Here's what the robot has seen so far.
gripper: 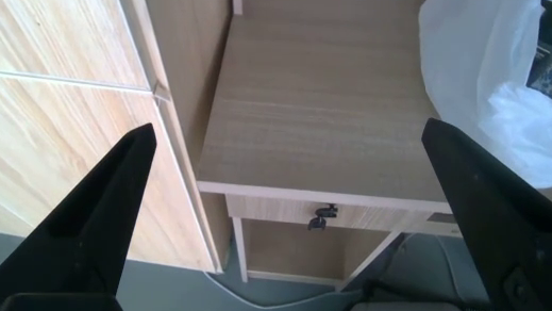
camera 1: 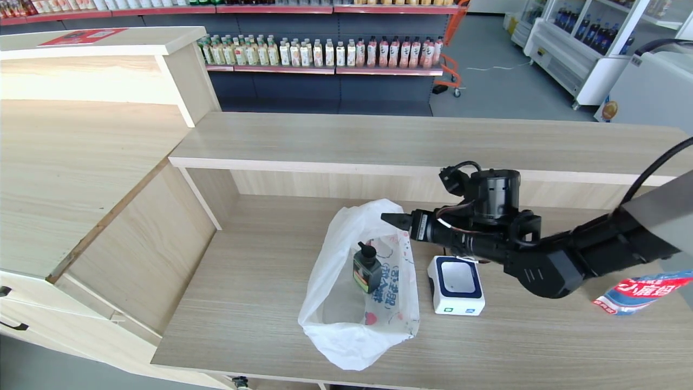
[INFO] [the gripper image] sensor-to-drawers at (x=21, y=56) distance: 33 centimetres.
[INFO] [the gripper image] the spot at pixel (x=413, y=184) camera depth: 44 centimetres.
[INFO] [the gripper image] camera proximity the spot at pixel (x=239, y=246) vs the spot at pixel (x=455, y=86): The spot at pixel (x=455, y=86).
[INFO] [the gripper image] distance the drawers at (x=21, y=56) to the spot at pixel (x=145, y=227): 46 centimetres.
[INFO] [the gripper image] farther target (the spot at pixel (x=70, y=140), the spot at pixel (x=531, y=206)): The spot at pixel (x=70, y=140).
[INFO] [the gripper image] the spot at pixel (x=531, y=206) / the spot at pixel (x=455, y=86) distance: 39 centimetres.
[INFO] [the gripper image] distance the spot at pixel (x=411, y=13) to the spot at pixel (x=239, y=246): 56 centimetres.
